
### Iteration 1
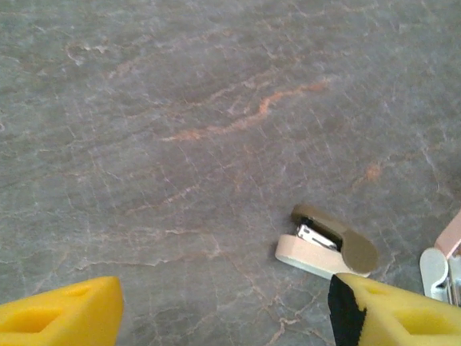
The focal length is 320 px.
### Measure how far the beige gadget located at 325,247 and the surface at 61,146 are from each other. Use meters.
0.217 m

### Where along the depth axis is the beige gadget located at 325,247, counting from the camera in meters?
0.221 m

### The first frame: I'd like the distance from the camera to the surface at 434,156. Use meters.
0.301 m


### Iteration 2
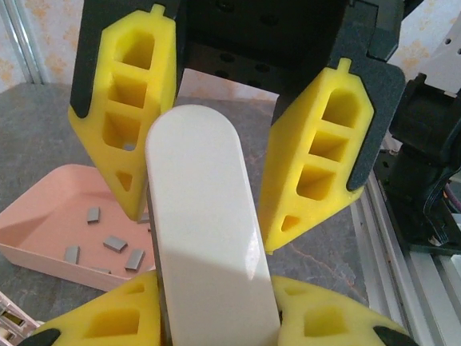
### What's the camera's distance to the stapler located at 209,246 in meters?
0.065 m

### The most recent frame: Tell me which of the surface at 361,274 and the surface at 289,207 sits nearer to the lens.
the surface at 289,207


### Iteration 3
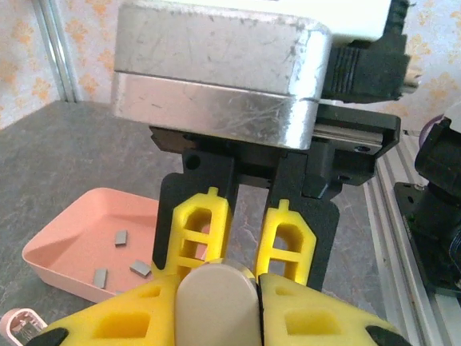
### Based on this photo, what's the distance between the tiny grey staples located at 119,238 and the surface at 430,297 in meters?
0.359 m


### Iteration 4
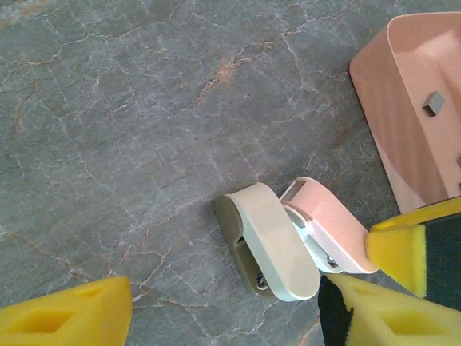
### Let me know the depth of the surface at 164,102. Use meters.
0.188 m

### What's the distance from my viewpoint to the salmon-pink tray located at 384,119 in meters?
0.234 m

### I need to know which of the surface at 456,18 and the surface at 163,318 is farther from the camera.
the surface at 456,18

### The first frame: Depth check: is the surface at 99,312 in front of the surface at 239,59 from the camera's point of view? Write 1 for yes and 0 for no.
1

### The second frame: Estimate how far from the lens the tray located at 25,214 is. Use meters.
0.340 m

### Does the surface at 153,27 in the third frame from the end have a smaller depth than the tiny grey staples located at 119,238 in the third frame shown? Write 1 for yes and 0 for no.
1

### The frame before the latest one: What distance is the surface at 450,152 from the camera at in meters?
0.334 m

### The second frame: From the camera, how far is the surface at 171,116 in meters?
0.071 m

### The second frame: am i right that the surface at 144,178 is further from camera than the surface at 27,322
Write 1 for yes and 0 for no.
0

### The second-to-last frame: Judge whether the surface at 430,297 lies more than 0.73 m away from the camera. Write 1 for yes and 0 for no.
0

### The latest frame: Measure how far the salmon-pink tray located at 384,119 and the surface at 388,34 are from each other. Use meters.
0.066 m

